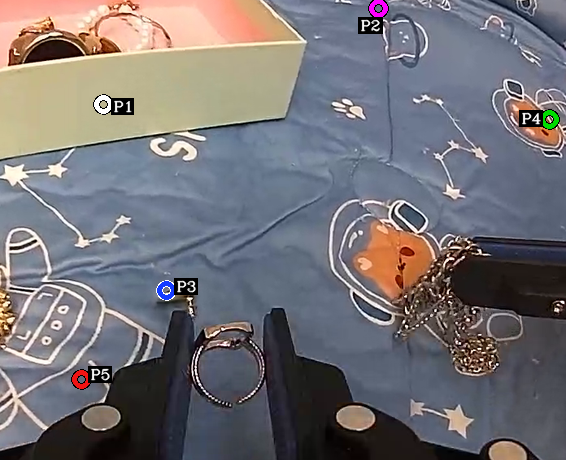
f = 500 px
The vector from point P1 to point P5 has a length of 12.5 cm.
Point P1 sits 21.1 cm from the camera.
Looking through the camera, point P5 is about 14.7 cm away.
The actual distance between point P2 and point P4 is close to 18.0 cm.
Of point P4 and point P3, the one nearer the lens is point P3.
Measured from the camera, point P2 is 41.2 cm away.
